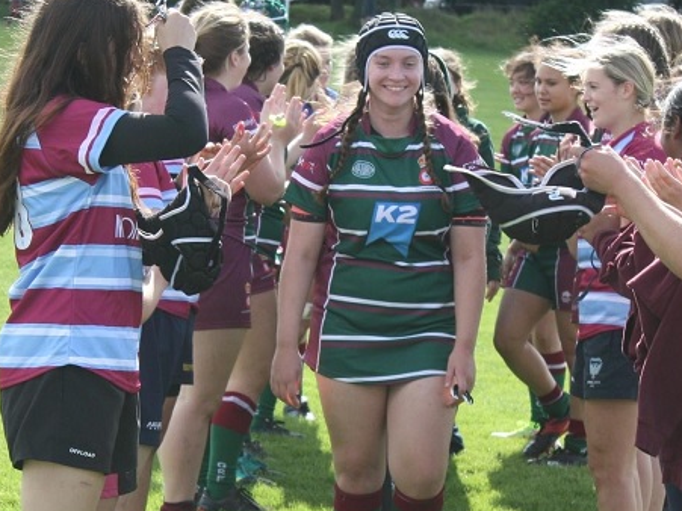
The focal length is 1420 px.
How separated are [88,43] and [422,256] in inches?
69.1

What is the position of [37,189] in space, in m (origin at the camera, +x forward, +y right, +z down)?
(3.81, -0.81, -0.18)

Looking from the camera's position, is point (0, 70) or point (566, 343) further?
point (566, 343)

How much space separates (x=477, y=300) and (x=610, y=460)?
2.80 feet

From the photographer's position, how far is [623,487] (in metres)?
5.38

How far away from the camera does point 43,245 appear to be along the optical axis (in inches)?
150

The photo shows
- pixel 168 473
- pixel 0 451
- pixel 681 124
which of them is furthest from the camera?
pixel 0 451

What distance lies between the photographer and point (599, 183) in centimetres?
362

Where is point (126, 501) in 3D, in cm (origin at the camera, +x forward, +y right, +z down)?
(559, -84, 96)

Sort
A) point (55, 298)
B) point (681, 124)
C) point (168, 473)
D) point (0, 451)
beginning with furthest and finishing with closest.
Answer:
point (0, 451)
point (168, 473)
point (681, 124)
point (55, 298)

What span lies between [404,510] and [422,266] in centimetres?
91

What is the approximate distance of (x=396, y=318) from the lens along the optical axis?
516 cm

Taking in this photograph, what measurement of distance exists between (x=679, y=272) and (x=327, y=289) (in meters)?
2.05

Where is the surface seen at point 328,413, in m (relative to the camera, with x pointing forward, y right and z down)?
(5.23, -0.04, 0.58)

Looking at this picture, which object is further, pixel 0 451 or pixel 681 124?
pixel 0 451

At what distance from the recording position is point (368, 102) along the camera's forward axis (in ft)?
17.4

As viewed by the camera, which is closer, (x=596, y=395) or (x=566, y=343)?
(x=596, y=395)

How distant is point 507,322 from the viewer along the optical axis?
7.96m

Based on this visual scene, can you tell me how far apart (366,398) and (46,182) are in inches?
69.5

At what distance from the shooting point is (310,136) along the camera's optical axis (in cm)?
640

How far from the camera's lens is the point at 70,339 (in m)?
3.75

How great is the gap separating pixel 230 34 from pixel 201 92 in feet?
7.34

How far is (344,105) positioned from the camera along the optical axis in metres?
5.53
